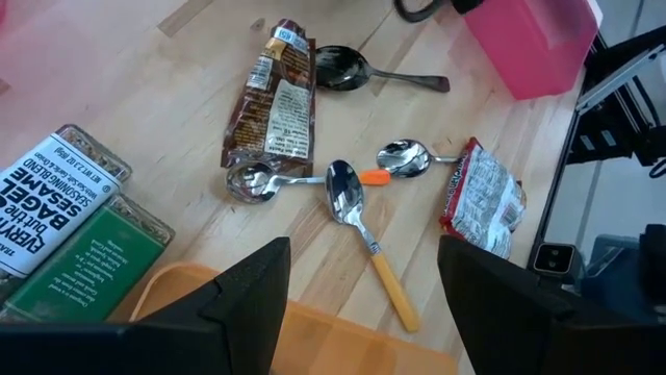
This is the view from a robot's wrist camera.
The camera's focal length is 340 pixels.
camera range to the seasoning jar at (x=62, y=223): 17.6 centimetres
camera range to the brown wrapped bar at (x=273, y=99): 27.4 centimetres
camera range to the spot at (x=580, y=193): 238.2 centimetres
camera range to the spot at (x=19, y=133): 20.3 centimetres
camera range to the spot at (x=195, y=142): 25.5 centimetres
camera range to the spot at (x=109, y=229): 18.6 centimetres
